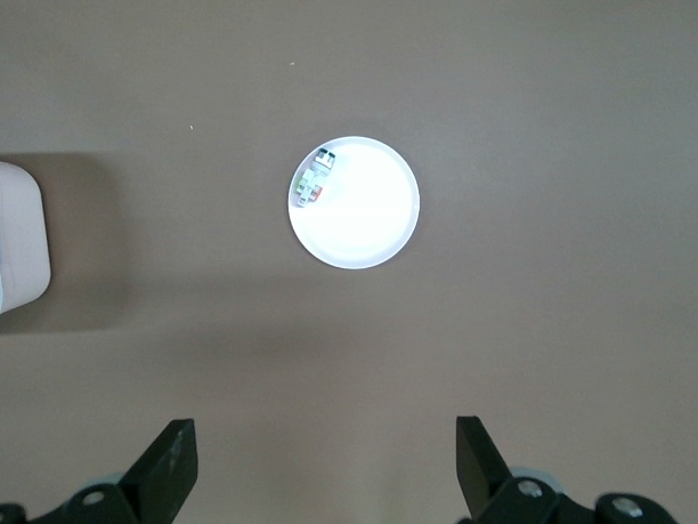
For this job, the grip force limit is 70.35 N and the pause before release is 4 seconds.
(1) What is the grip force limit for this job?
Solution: 70.35 N
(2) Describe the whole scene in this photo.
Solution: A plain grey-brown surface is seen with a bright white round item on it, and a small clear piece with coloured bits lies on that item's upper left. Part of a white rounded object enters from the left edge and casts a shadow. Two black gripper fingers reach in from the bottom.
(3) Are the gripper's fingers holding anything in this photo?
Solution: No, there is nothing between the fingers.
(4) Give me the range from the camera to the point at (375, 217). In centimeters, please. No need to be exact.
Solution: 64 centimetres
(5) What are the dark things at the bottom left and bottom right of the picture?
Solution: Black gripper fingers
